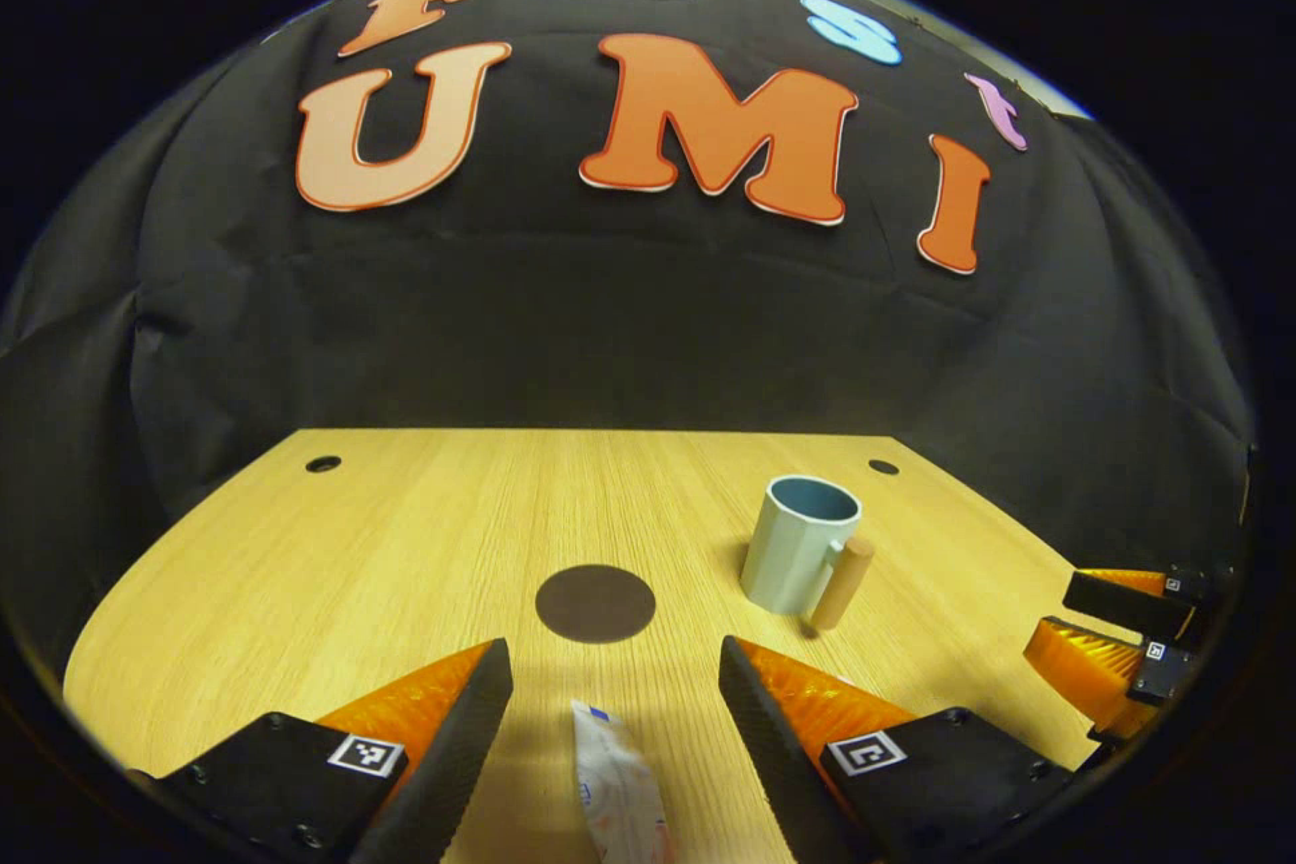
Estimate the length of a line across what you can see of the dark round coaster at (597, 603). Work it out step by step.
Actual span ≈ 9.6 cm
Opposite edges: (535, 604), (656, 604)
Apparent span = 656 - 535 = 121 px
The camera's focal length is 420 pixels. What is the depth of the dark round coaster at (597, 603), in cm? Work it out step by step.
Distance from the camera = focal length · actual span / apparent span = 420 · 9.6 / 121 = 33.3 cm
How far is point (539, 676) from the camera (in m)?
0.24
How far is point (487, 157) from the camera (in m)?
0.40
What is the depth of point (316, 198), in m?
0.38
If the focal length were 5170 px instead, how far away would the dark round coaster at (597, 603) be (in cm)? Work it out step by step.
Distance from the camera = focal length · actual span / apparent span = 5170 · 9.6 / 121 = 410.2 cm
